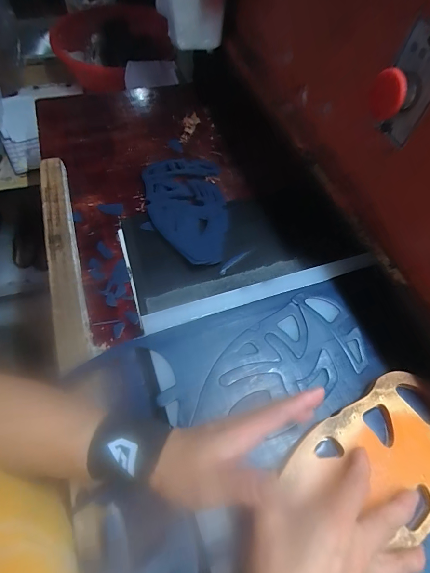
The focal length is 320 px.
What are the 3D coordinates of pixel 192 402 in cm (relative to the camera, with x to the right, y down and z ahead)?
(-2.2, 11.4, 31.8)

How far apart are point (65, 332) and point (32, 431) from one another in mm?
144

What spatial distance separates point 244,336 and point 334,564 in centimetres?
20.2

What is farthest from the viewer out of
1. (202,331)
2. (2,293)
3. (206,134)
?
(2,293)

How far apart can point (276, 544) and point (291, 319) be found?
215 mm

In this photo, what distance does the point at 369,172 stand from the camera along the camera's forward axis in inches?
14.11

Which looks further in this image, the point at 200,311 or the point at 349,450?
the point at 200,311

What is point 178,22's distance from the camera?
0.520 meters

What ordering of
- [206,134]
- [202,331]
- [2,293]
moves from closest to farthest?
[202,331], [206,134], [2,293]

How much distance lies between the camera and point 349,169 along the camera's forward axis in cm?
38.2

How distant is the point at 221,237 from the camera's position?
48.1 centimetres

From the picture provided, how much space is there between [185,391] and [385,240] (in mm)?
266

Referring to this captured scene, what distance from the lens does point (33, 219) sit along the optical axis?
4.179 ft

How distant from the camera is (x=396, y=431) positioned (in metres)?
0.299

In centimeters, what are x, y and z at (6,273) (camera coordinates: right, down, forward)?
(-72.2, -4.6, 111.8)

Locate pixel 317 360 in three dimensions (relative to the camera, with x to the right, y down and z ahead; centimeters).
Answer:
(11.1, 8.1, 35.1)

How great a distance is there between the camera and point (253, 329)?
1.205 feet

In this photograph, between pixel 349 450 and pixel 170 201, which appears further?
pixel 170 201

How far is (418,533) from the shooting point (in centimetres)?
25.9

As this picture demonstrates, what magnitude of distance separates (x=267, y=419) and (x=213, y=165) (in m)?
0.464

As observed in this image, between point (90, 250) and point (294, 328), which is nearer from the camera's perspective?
point (294, 328)

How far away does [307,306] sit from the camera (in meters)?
0.386

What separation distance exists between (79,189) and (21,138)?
19.03 inches
